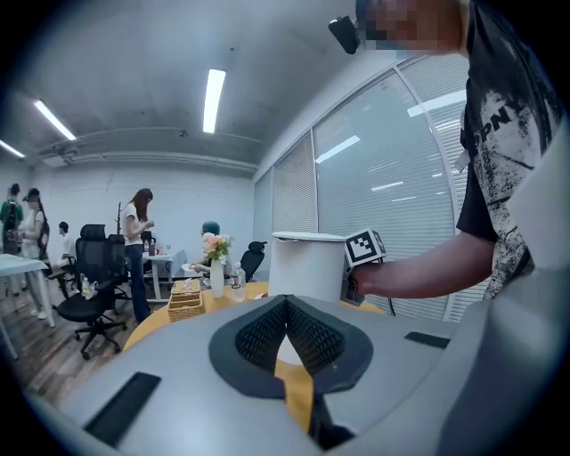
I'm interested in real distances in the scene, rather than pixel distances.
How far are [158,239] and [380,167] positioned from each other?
12.790ft

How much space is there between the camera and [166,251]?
5.559 ft

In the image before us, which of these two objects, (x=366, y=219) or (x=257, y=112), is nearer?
(x=366, y=219)

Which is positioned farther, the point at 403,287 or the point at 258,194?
the point at 258,194

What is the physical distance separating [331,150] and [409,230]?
100.5cm

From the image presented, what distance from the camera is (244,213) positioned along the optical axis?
131.47 inches

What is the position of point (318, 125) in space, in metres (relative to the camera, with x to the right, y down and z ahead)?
(0.402, -1.235, 1.333)

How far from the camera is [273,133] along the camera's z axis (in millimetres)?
2366

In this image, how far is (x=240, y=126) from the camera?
270.4cm

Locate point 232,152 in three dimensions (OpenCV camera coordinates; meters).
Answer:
(-1.332, -1.985, 3.084)

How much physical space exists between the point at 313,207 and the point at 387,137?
0.93m

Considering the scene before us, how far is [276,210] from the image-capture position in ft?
7.19

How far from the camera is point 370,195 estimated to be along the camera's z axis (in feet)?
2.88

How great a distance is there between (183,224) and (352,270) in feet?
11.31

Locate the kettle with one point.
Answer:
[307, 265]

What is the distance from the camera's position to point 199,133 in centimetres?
242.1

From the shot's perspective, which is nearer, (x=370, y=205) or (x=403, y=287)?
(x=403, y=287)

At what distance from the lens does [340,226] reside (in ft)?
3.67
